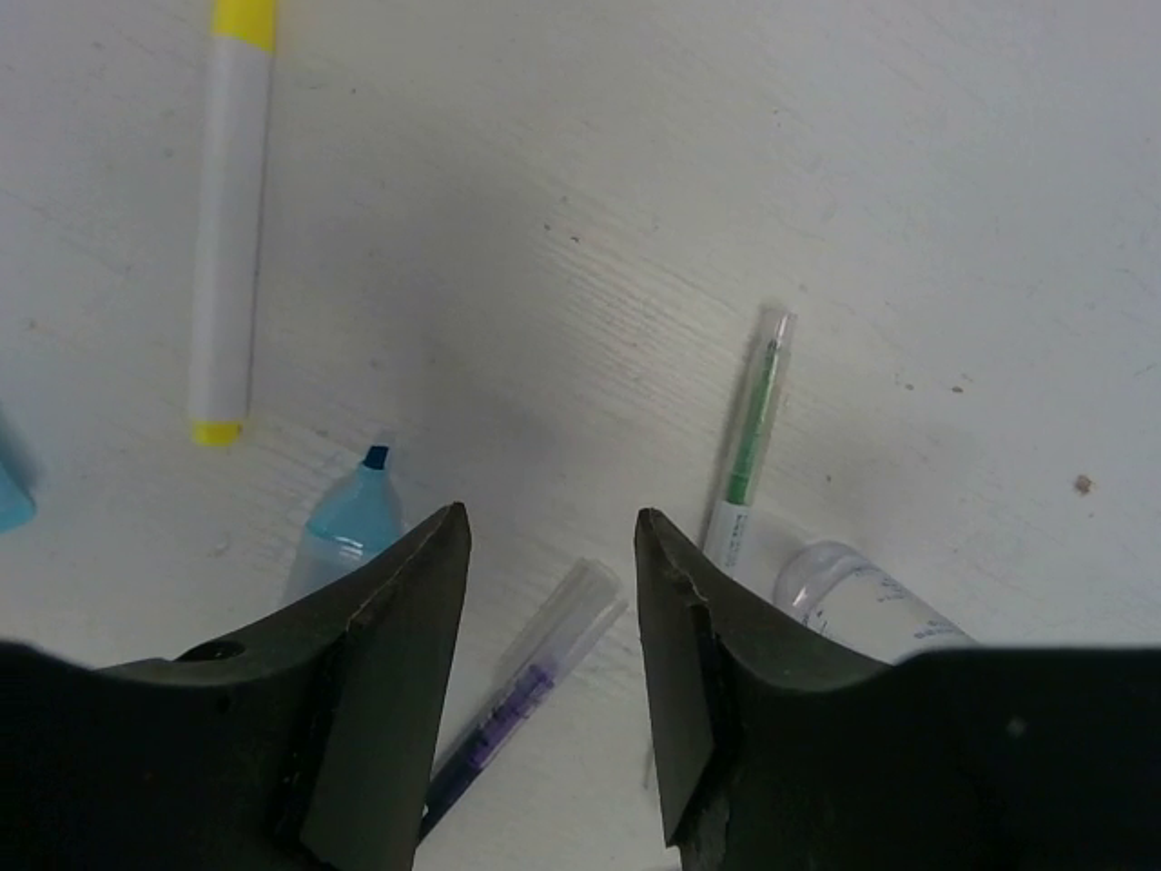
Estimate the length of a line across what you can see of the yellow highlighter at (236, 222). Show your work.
Real size: about 1.3 cm
Endpoints: (199, 220), (257, 224)
Apparent size = sqrt((257 - 199)^2 + (224 - 220)^2) = 58 px
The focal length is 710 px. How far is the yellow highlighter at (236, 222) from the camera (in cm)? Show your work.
Distance from the camera = focal length * real size / apparent size = 710 * 1.3 / 58 = 15.9 cm
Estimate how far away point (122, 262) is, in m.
0.167
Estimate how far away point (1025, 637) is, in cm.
22.8
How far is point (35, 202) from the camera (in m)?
0.162
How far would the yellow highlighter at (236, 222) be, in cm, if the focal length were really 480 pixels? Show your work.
Distance from the camera = focal length * real size / apparent size = 480 * 1.3 / 58 = 10.8 cm
